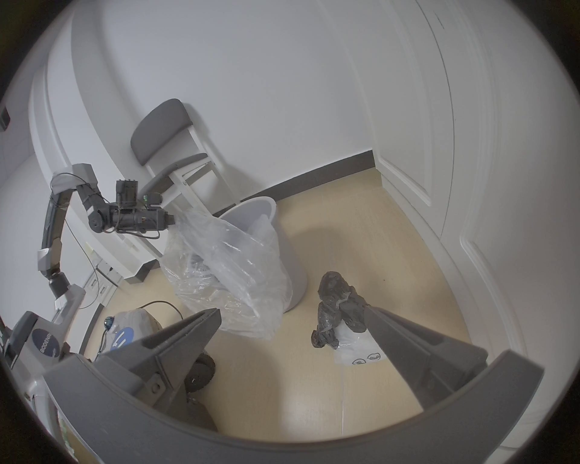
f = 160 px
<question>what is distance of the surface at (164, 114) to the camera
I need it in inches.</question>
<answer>It's roughly 19.5 in from the lens.</answer>
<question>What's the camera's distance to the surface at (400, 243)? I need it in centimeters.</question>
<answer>37.9 cm or so.</answer>
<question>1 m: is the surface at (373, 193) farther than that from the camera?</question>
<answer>no</answer>
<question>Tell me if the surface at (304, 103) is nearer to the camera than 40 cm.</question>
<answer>no</answer>
